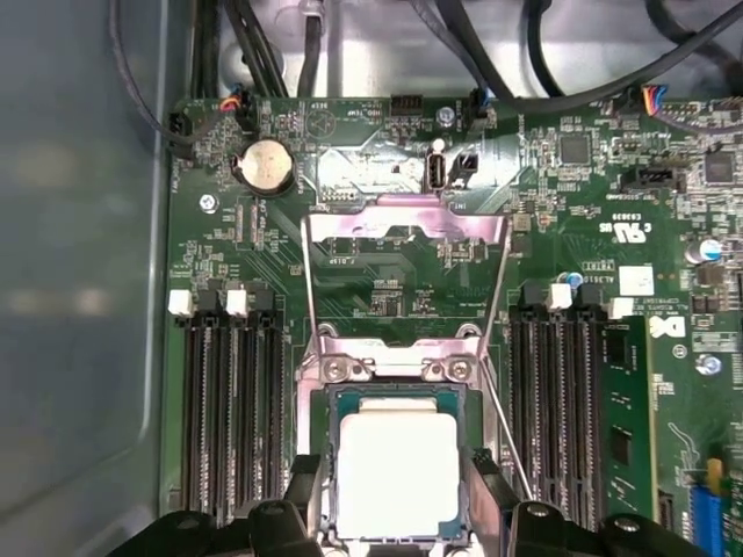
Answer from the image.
Q: If you counted objects on each side of the photo's vertical midline, which side's count, right or left, would include the chip at x=574, y=145?
A: Right
Q: Suppose a sheet of paper hides the photo's right half. Would most of the green circuit board at x=553, y=173 be hidden?
A: Yes
Q: Is the chip at x=574, y=145 farther from the right or left edge of the photo?
A: Left
